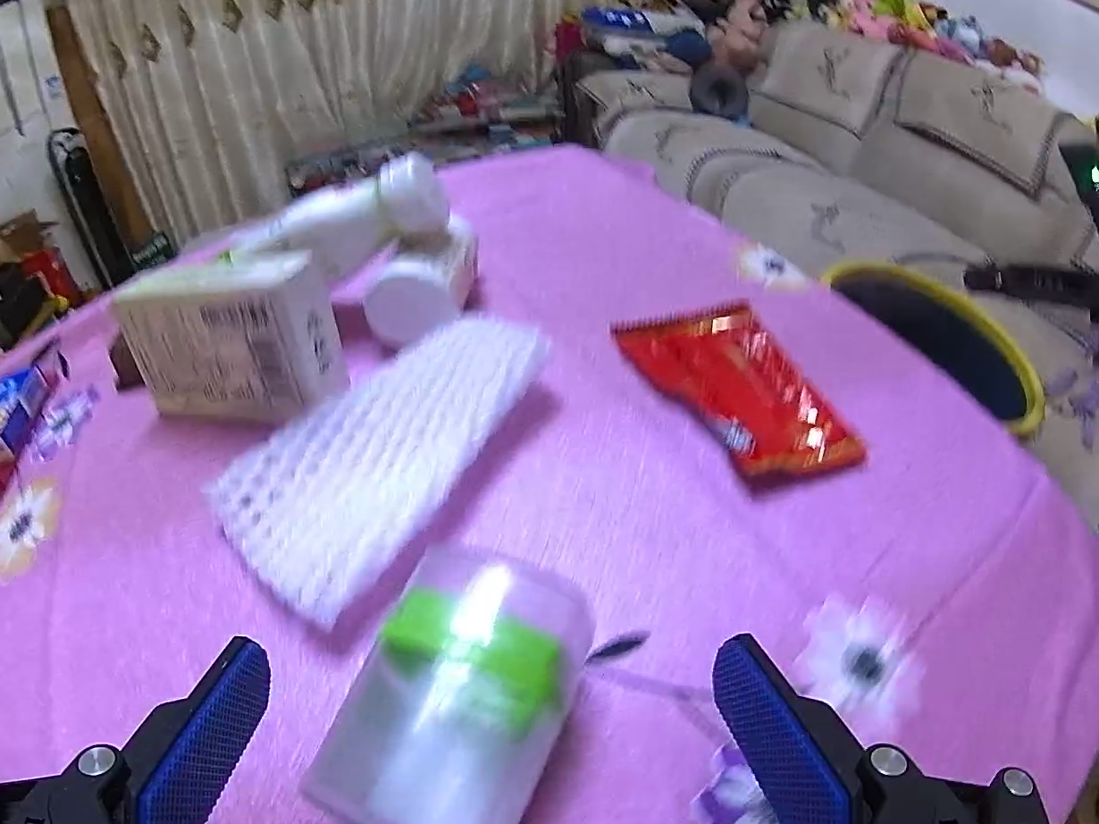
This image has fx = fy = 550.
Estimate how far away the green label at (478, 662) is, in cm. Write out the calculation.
Physical span ~ 4.3 cm
Opposite edges: (385, 624), (560, 695)
Span in pixels = sqrt((560 - 385)**2 + (695 - 624)**2) = 189 px
Distance = focal length * physical span / span in pixels = 550 * 4.3 / 189 = 12.5 cm
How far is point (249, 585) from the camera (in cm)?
19.0
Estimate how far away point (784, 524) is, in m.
0.184
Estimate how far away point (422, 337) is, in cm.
25.7
